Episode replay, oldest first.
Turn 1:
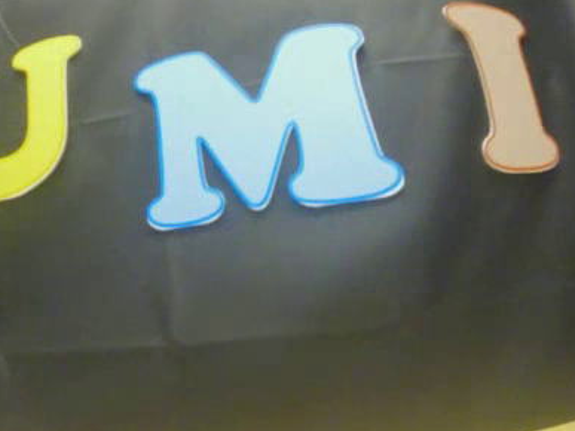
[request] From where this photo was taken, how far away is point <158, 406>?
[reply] 59.3 cm.
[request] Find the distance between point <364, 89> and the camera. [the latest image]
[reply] 64.9 cm.
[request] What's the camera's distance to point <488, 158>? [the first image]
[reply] 62.9 cm.
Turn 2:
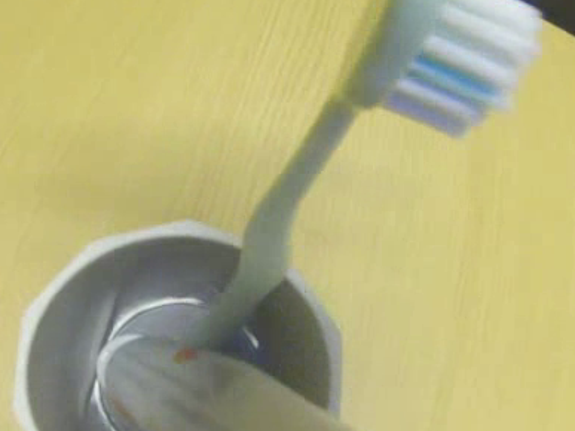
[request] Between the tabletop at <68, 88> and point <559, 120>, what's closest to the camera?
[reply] The tabletop at <68, 88>.
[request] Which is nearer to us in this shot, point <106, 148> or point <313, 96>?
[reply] Point <106, 148>.
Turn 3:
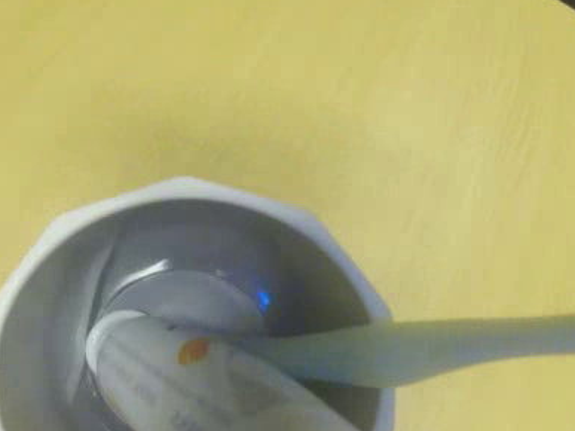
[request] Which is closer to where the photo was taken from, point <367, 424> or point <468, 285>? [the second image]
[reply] Point <367, 424>.
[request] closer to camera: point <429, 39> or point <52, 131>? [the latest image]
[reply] Point <52, 131>.
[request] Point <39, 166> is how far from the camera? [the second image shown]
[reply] 19.7 cm.
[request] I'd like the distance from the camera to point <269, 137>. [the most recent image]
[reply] 21.6 cm.
